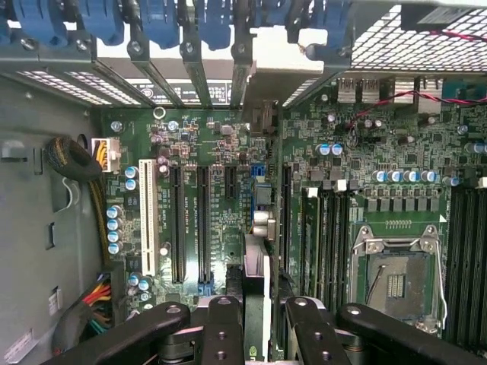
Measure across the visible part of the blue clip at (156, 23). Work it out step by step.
Physical span ≈ 1.2 cm
Opposite edges: (143, 26), (177, 20)
Span in the image = √((177 − 143)² + (26 − 20)²) = 35 px
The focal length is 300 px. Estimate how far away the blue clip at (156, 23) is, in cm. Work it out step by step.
Depth = focal length × physical span / span in the image = 300 × 1.2 / 35 = 10.3 cm
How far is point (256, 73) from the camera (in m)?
0.12
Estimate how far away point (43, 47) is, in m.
0.11
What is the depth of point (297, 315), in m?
0.10
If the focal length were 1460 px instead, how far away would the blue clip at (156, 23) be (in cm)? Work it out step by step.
Depth = focal length × physical span / span in the image = 1460 × 1.2 / 35 = 50.1 cm
